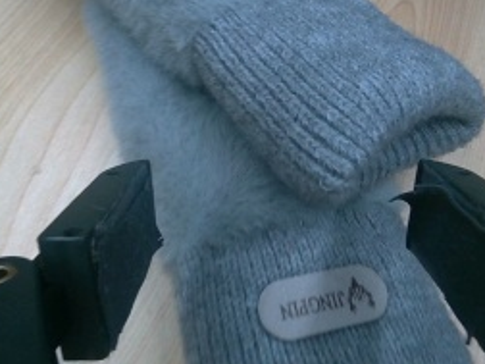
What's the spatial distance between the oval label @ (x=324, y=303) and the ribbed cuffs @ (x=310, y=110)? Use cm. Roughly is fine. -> around 6 centimetres
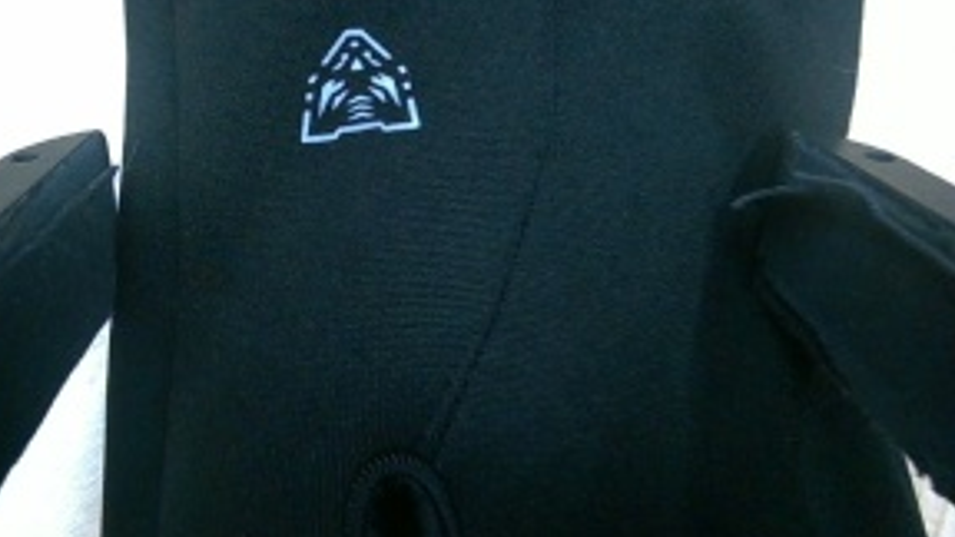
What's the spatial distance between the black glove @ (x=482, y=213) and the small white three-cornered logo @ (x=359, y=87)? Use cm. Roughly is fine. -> around 2 centimetres
